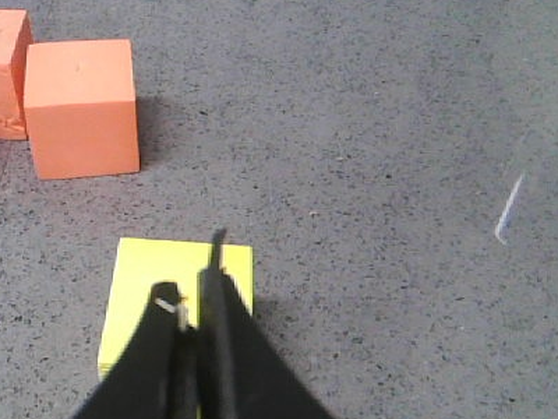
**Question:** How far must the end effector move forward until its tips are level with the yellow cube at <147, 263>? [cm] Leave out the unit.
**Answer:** 16.3

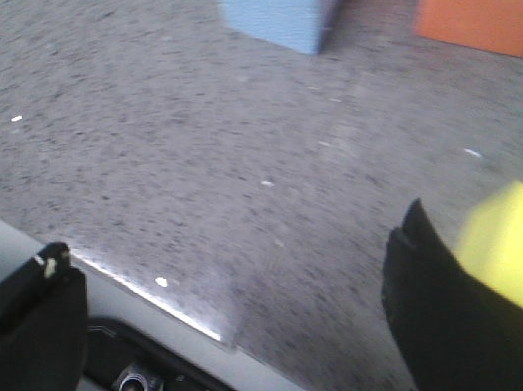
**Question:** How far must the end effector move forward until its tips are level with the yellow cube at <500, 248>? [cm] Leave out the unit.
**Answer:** 7.2

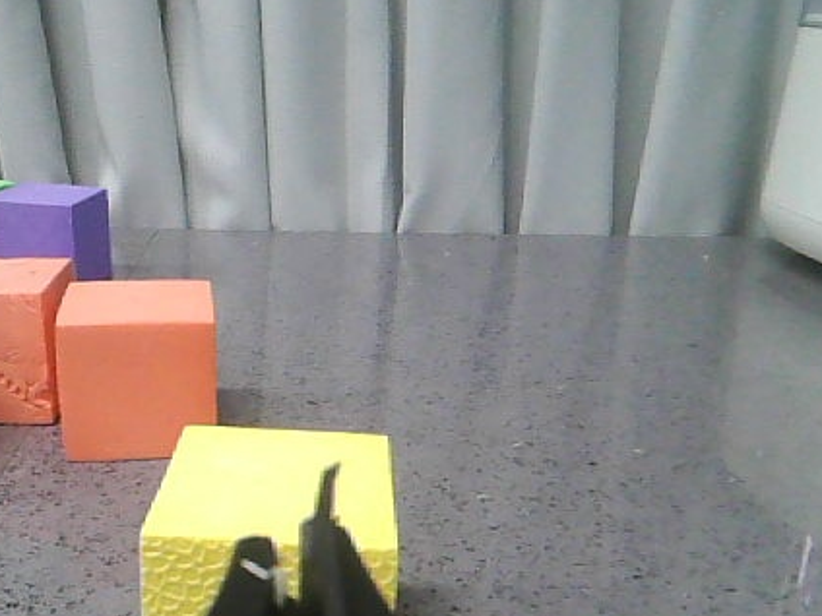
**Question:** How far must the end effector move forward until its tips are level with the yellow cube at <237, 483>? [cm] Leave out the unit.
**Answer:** 11.8

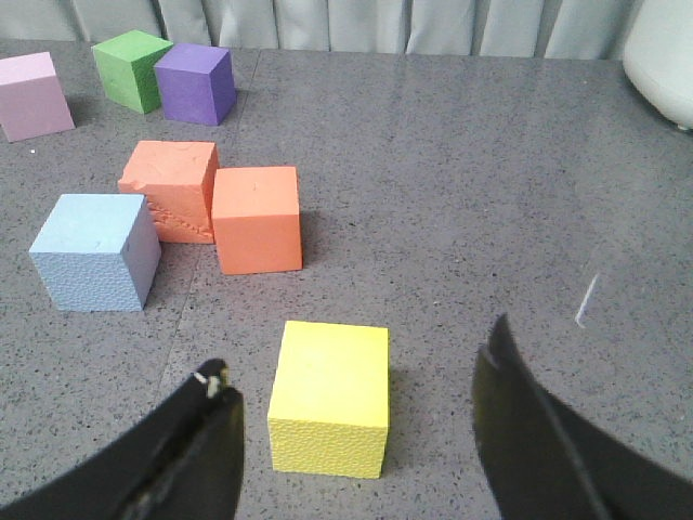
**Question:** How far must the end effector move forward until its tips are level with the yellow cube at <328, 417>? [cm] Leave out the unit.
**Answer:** 12.0

